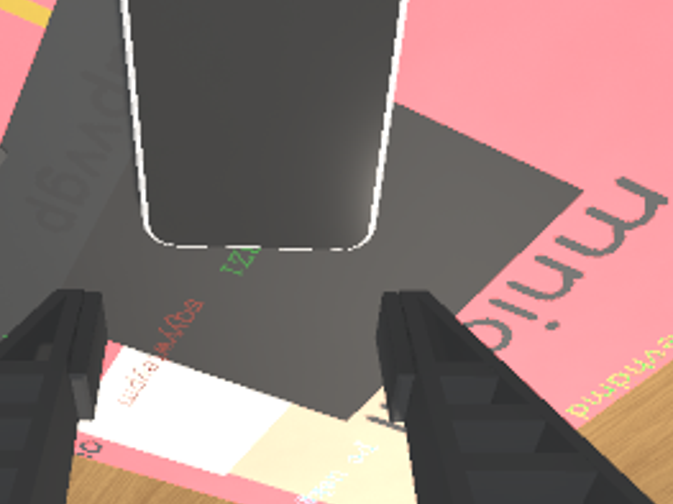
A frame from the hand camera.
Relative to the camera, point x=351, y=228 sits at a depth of 262 millimeters.
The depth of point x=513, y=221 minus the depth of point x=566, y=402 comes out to -71 millimeters.
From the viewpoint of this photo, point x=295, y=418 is 346 millimeters away.
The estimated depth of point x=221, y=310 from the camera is 298 millimeters.
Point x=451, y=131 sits 248 millimeters from the camera.
